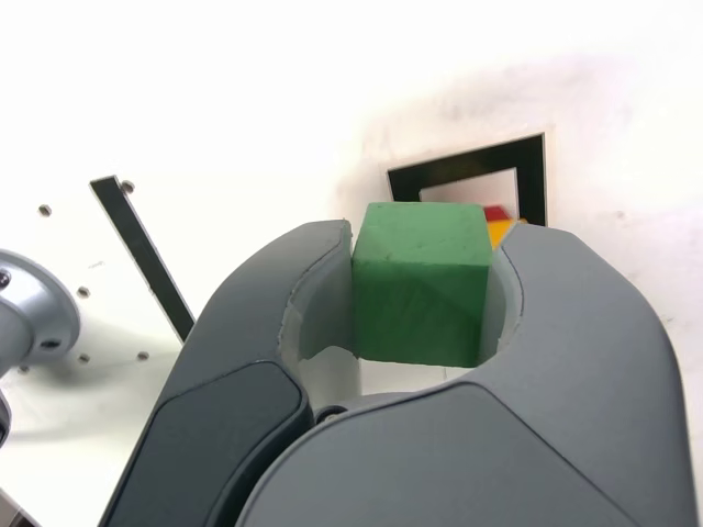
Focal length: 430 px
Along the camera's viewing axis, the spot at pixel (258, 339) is 8.2cm out.
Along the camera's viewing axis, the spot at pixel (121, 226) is 29.5cm out.
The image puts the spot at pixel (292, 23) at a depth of 23.2cm.
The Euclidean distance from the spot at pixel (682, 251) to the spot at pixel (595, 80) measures 14.4cm.
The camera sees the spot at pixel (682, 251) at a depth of 29.6cm.
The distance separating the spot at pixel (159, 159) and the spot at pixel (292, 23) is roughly 11.7cm.
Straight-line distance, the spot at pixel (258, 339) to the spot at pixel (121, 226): 25.9cm.
